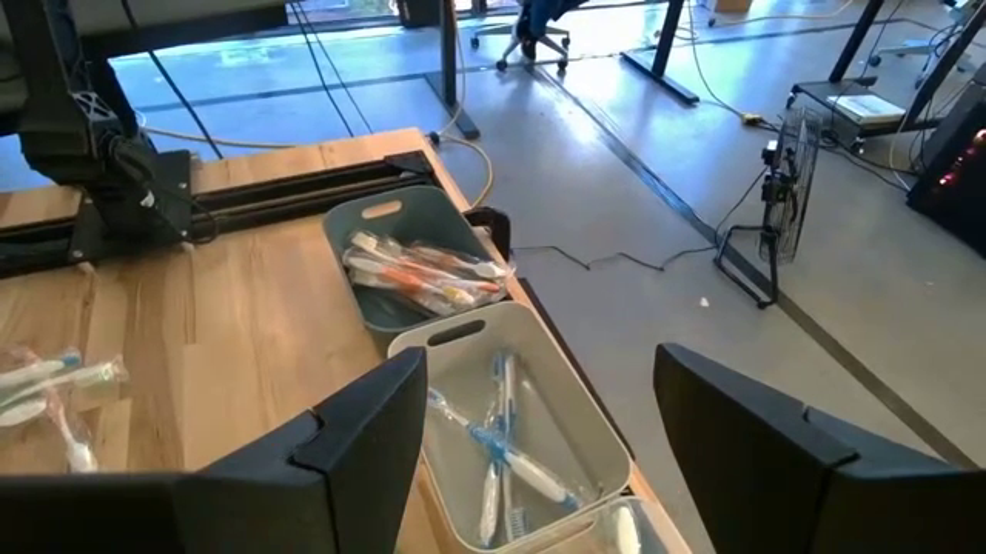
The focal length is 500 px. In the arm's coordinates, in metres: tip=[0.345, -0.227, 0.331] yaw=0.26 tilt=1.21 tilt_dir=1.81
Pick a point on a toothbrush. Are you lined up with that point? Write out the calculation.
Toothbrush: pixel (529, 470)
Going straight down, the gripper lands: below the picture
Gap right in the picture ≈ 0.022 m
Gap up in the picture ≈ 0.122 m
Picture right, in the arm's axes = (cos(yaw), sin(yaw)) = (cos(0.26), sin(0.26)) = (0.966, 0.257)
Picture up, in the arm's axes = (-sin(yaw), cos(yaw)) = (-0.257, 0.966)
Move = gap right × picture right + gap up × picture up = 0.022 × (0.966, 0.257) + 0.122 × (-0.257, 0.966) = (-0.010, 0.124) m
Target = tip + move = (0.345, -0.227) + (-0.010, 0.124) = (0.335, -0.103) m
Length of the move = √((-0.010)² + 0.124²) = 0.124 m
Lined up (within 0.02 m)? 0.124 ≥ 0.02, so no
